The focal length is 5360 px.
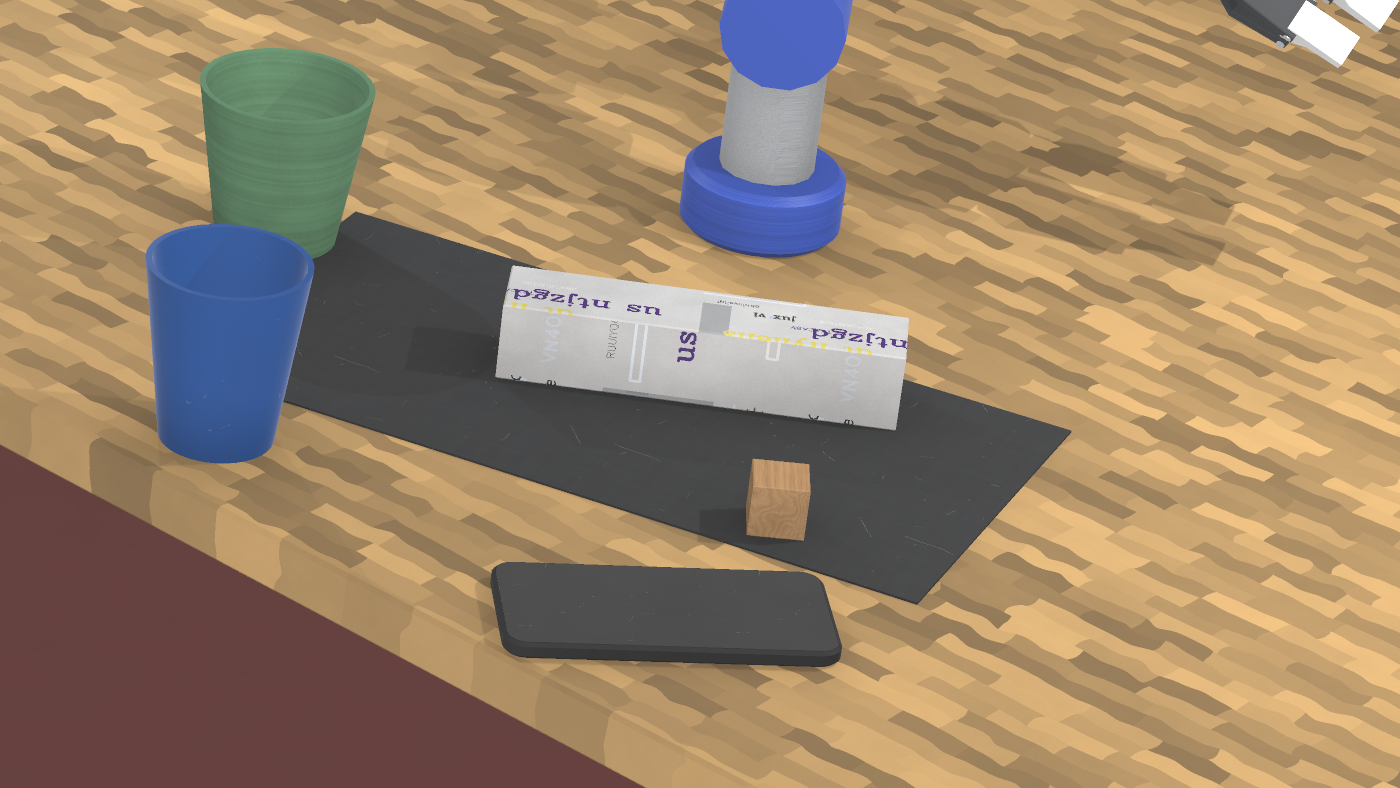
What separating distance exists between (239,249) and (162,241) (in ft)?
0.137

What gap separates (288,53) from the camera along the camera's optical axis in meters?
2.734

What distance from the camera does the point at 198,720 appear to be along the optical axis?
4.022 m

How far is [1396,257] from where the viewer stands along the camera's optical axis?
286.9cm

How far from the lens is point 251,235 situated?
2.534 m

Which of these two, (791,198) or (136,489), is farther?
(791,198)

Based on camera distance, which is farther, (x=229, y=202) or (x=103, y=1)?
(x=103, y=1)

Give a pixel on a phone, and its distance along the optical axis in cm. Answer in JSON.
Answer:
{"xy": [664, 614], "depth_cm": 242.6}

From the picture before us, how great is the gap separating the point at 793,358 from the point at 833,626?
0.703 feet

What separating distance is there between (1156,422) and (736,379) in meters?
0.216

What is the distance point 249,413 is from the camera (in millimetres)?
2508

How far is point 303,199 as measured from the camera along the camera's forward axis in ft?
8.823

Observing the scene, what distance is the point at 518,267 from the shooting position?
2.644m

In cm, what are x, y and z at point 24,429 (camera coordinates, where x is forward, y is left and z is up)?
(255.3, 32.2, -1.7)

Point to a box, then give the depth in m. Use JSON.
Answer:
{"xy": [702, 347], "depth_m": 2.610}

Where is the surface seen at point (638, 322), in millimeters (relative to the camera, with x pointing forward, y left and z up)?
(2607, 30, 35)

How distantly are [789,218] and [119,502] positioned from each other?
42.6 cm

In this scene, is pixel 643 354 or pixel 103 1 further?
pixel 103 1

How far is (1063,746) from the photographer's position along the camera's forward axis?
2380 millimetres
